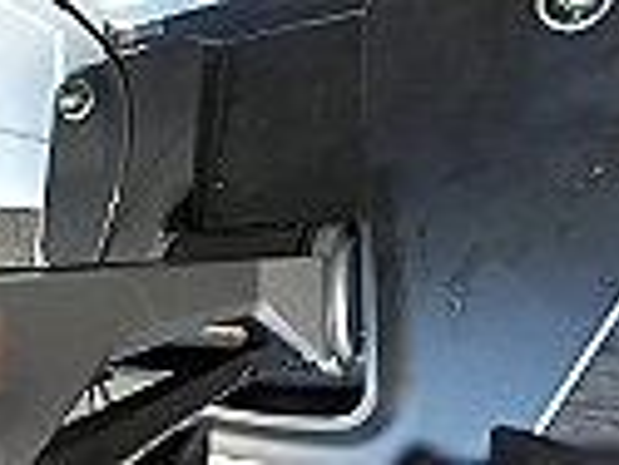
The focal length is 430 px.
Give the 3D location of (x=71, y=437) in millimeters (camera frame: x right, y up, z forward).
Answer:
(-79, -69, 138)

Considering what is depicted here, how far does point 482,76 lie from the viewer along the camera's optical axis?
398mm

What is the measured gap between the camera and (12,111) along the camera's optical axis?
0.60 meters

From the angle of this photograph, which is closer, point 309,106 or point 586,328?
point 586,328

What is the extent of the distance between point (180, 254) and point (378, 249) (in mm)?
178

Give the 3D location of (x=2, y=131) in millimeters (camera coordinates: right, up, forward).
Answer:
(-438, 145, 586)

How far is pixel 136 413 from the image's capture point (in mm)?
162

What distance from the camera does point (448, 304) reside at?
379 millimetres

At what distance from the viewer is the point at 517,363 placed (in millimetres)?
359

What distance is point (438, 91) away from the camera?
0.41 metres

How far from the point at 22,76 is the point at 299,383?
0.60 m

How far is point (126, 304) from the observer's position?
14.8 centimetres

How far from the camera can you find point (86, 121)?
0.53 meters

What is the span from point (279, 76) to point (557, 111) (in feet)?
0.94

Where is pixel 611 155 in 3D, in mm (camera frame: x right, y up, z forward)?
(240, 61, 360)

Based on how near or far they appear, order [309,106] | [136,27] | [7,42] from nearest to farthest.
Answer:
1. [309,106]
2. [7,42]
3. [136,27]

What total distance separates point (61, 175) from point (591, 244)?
575mm

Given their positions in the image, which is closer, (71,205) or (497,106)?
(497,106)

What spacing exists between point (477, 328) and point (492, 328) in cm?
1.1

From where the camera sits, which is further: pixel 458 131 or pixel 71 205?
pixel 71 205

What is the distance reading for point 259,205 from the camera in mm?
470

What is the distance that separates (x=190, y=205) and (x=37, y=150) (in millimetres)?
333

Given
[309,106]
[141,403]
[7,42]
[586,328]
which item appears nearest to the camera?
[141,403]
